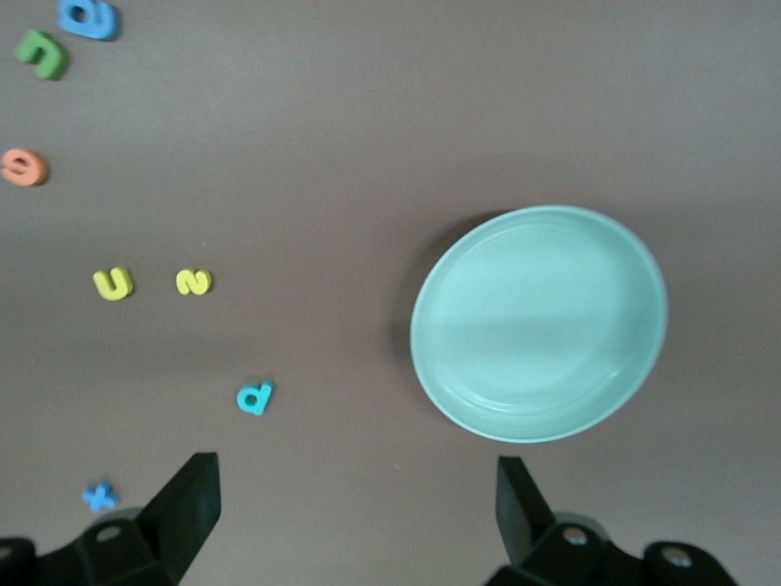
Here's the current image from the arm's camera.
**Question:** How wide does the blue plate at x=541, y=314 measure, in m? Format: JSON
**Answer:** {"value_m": 0.196}

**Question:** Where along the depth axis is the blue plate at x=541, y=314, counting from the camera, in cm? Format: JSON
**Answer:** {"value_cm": 38.1}

